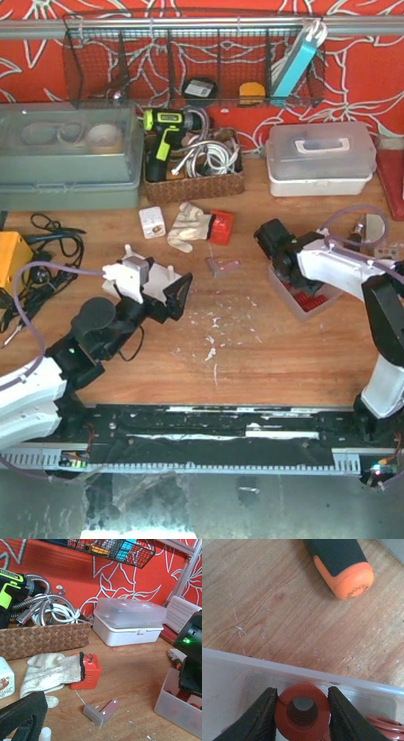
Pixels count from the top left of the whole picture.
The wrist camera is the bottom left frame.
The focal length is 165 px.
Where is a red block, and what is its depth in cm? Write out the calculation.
Location: (87, 671)
Edge pixels: (80, 689), (96, 656)
Span in pixels = √((96 - 80)² + (689 - 656)²) = 37 px
True span ≈ 8.3 cm
Depth = focal length · true span / span in pixels = 165 · 8.3 / 37 = 37.0 cm
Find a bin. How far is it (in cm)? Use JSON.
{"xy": [175, 707], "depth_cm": 33.7}
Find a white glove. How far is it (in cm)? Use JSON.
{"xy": [48, 671], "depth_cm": 33.4}
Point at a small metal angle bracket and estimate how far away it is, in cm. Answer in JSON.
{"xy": [96, 715], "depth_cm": 30.2}
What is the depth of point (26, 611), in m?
0.390
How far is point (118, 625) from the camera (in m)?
0.536
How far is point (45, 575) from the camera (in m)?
0.520
